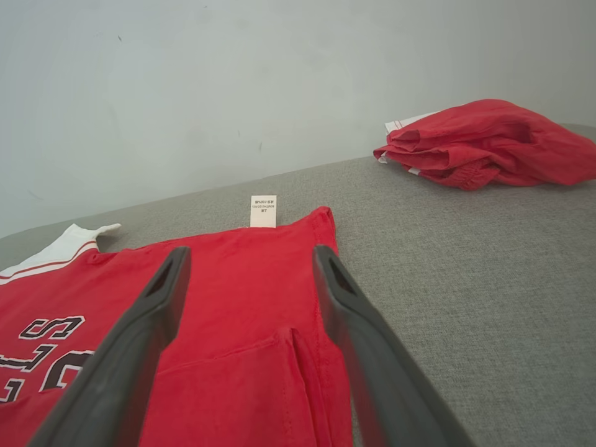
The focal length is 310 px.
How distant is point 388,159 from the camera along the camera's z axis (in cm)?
37.6

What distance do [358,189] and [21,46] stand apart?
630 mm

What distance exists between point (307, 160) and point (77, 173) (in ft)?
1.588

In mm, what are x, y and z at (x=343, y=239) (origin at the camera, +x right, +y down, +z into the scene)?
(38, 14, 264)

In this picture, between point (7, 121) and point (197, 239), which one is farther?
point (7, 121)

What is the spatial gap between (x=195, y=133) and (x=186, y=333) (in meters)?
0.437

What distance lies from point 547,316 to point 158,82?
0.580m

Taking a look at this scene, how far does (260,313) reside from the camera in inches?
8.37

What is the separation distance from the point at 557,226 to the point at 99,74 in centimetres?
65.1

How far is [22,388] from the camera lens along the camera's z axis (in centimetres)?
19.5

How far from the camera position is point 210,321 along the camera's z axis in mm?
214

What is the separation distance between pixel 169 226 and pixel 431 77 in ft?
1.502

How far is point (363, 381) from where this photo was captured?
67 mm

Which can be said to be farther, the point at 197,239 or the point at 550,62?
the point at 550,62

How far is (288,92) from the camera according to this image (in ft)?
1.692

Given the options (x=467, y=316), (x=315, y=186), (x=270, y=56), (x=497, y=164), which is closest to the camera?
(x=467, y=316)

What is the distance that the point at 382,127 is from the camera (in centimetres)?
54.9

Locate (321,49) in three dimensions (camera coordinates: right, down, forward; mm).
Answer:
(37, -272, 481)

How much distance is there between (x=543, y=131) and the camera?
25.4 cm

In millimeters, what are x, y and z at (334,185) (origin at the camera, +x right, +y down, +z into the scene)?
(40, -43, 353)

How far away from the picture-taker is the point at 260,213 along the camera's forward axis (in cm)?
28.6

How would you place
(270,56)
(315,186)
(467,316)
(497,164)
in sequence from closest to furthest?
(467,316) → (497,164) → (315,186) → (270,56)
